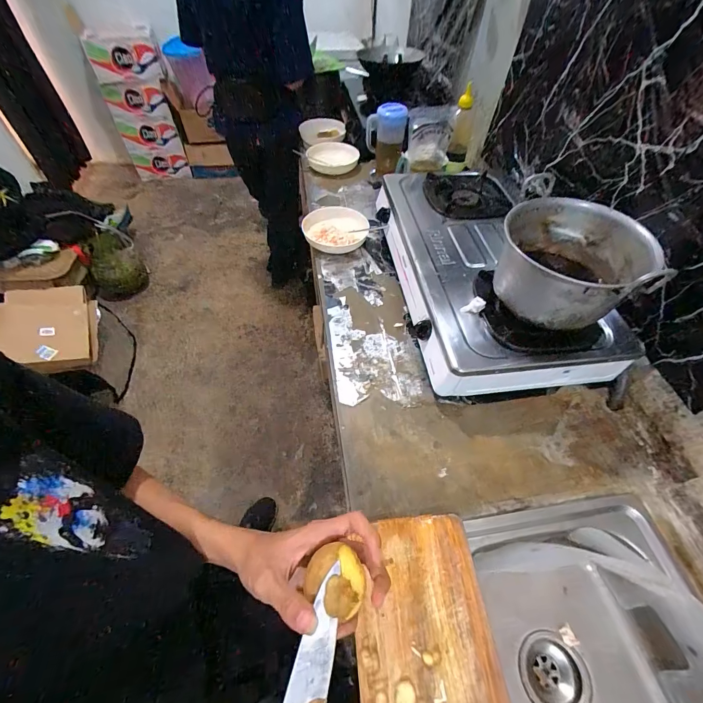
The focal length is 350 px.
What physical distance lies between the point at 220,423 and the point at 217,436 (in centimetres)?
5.9

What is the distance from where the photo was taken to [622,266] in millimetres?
605

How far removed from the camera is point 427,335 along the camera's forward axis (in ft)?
2.280

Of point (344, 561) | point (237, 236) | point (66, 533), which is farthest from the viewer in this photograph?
point (237, 236)

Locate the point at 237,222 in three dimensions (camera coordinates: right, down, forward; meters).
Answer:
(-0.689, -0.779, 2.093)

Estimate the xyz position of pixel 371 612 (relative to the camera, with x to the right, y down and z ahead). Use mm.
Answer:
(28, 356, 472)

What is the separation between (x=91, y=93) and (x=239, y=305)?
1.389m

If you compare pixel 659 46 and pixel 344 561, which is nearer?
pixel 344 561

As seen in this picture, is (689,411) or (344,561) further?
(689,411)

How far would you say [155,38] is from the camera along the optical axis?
1.534m

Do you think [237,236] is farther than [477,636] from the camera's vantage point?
Yes

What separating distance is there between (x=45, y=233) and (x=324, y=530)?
6.159 ft

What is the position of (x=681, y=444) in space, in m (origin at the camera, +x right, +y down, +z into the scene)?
(0.587, 0.166, 0.614)

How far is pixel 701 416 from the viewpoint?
1.901ft

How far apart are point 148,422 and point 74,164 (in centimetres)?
175.7

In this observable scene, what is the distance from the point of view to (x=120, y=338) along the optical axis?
150.9 cm

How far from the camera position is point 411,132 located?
981mm

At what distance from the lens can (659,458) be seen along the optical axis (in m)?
0.636

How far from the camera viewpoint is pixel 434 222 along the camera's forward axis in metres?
0.852

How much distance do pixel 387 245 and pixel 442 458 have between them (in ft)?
1.976

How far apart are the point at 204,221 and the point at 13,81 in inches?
41.05

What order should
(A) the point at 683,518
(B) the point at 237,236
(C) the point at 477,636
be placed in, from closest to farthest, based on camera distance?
(C) the point at 477,636 → (A) the point at 683,518 → (B) the point at 237,236

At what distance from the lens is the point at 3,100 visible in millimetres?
1736
